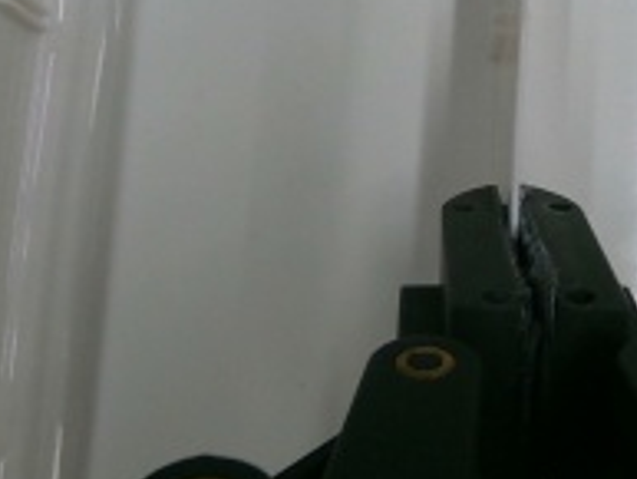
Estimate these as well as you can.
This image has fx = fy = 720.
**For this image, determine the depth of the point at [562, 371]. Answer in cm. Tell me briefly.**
The distance from the camera to the point at [562, 371] is 8.5 centimeters.

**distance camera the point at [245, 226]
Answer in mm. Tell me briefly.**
The point at [245, 226] sits 213 millimeters from the camera.

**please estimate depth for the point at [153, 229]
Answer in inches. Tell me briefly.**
The point at [153, 229] sits 8.5 inches from the camera.

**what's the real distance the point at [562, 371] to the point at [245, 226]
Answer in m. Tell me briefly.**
From the point at [562, 371] to the point at [245, 226] it is 0.139 meters.

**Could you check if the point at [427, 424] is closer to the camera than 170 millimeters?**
yes

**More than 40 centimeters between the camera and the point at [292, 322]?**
no

